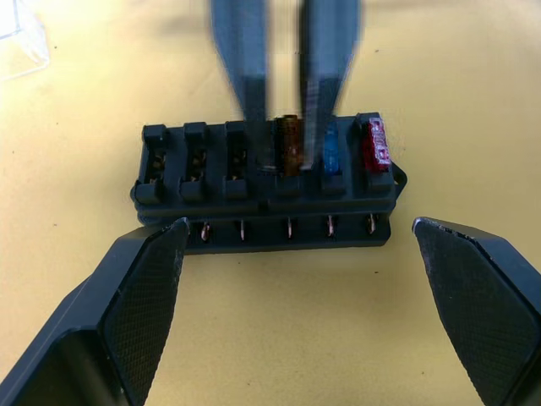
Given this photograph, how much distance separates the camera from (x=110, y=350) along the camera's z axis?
0.06m

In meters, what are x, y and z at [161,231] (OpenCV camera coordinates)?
(-0.027, 0.007, 0.083)

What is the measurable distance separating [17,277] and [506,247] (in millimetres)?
169

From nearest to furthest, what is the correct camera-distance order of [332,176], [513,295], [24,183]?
[513,295] → [332,176] → [24,183]

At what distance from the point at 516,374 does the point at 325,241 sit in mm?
70

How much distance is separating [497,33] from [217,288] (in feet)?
0.62

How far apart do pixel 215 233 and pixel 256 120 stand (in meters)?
0.05

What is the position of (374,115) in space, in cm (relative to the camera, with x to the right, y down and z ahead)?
(3.6, -3.1, 11.7)

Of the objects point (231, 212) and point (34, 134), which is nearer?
point (231, 212)

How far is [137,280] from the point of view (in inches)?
2.62

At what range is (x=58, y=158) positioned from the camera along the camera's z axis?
158 millimetres

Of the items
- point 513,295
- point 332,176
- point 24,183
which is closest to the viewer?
point 513,295

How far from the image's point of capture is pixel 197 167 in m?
0.12

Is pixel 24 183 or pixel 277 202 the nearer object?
pixel 277 202

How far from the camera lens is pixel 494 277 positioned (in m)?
0.07

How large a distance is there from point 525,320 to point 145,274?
0.07 m

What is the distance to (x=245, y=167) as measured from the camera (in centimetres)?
12.0

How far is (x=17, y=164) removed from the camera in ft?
0.52

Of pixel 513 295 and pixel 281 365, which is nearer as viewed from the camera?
pixel 513 295

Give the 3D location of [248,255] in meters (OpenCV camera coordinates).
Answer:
(-0.009, 0.020, 0.133)

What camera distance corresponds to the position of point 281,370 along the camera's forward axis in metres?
0.12

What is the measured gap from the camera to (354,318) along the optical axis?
0.12 meters

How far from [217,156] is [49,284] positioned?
0.09 metres
